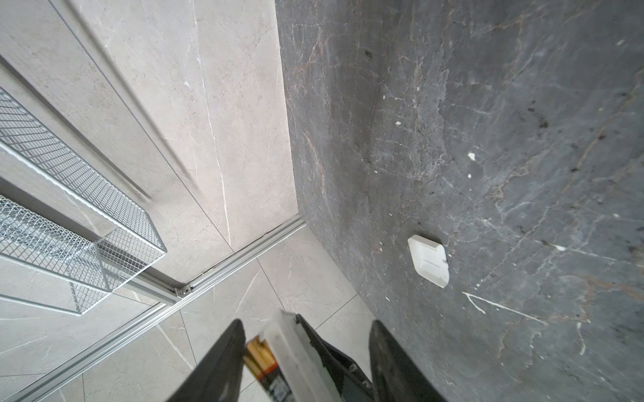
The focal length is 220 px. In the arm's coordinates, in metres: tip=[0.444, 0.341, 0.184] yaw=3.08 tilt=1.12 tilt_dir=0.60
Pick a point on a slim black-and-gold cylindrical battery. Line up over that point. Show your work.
Slim black-and-gold cylindrical battery: pixel (261, 358)
Spot straight below the gripper: (534, 157)
Offset right in the image ≈ -0.001 m
Offset up in the image ≈ 0.016 m (measured parallel to the ground, though from here the point appears below the landing spot)
Image right, in the arm's axes = (cos(yaw), sin(yaw)) = (cos(3.08), sin(3.08)) = (-0.998, 0.062)
Image up, in the arm's axes = (-sin(yaw), cos(yaw)) = (-0.062, -0.998)
Move = offset right * image right + offset up * image up = -0.001 * (-0.998, 0.062) + 0.016 * (-0.062, -0.998) = (0.000, -0.016) m
Goal = tip + move = (0.444, 0.341) + (0.000, -0.016) = (0.444, 0.325) m
Length of the move = sqrt(0.000^2 + (-0.016)^2) = 0.016 m
Lined up already (within 0.02 m)? 0.016 < 0.02, so yes
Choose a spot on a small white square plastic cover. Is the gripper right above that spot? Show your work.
Small white square plastic cover: pixel (429, 261)
Spot straight below the gripper: (534, 157)
Offset right in the image ≈ 0.016 m (measured parallel to the ground, though from here the point appears left of the landing spot)
Offset up in the image ≈ -0.147 m
Image right, in the arm's axes = (cos(yaw), sin(yaw)) = (cos(3.08), sin(3.08)) = (-0.998, 0.062)
Image up, in the arm's axes = (-sin(yaw), cos(yaw)) = (-0.062, -0.998)
Move = offset right * image right + offset up * image up = 0.016 * (-0.998, 0.062) + (-0.147) * (-0.062, -0.998) = (-0.007, 0.148) m
Goal = tip + move = (0.444, 0.341) + (-0.007, 0.148) = (0.437, 0.489) m
Length of the move = sqrt((-0.007)^2 + 0.148^2) = 0.148 m
Lined up (within 0.02 m)? 0.148 >= 0.02, so no
